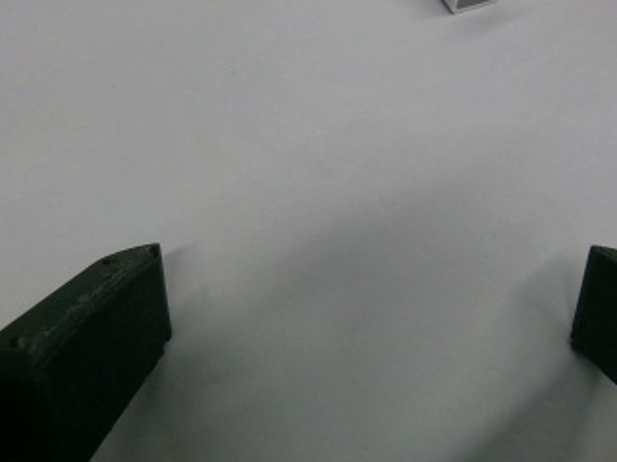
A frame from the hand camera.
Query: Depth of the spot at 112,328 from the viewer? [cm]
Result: Approx. 6.7 cm
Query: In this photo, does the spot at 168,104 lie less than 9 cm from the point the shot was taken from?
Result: Nope
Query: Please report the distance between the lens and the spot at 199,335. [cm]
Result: Approx. 9.9 cm
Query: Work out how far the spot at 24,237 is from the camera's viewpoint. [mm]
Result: Approx. 114 mm
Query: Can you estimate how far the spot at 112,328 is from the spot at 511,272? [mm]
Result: Approx. 88 mm
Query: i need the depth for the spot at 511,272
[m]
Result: Approx. 0.101 m
